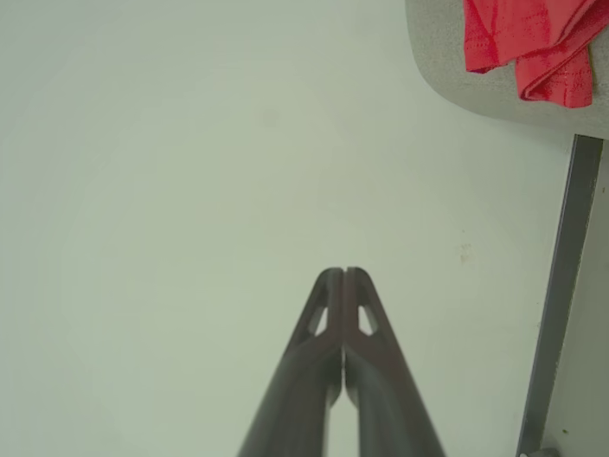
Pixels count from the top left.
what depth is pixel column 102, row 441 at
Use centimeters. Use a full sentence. The distance from the camera to pixel column 102, row 441 is 74.6 cm.
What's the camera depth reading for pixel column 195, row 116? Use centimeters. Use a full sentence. The camera sees pixel column 195, row 116 at a depth of 57.4 cm.
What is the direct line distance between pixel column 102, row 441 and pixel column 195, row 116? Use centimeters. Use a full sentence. Measured point to point, pixel column 102, row 441 and pixel column 195, row 116 are 58.0 cm apart.
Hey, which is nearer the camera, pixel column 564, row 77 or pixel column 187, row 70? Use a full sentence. For pixel column 564, row 77 versus pixel column 187, row 70, closer to the camera is pixel column 564, row 77.
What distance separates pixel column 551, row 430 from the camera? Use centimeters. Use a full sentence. The picture puts pixel column 551, row 430 at a depth of 75.4 cm.
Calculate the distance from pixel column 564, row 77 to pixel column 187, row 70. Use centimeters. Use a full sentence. Taking depth into account, pixel column 564, row 77 and pixel column 187, row 70 are 46.1 cm apart.
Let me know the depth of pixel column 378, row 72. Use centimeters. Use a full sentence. Looking through the camera, pixel column 378, row 72 is about 55.8 cm away.
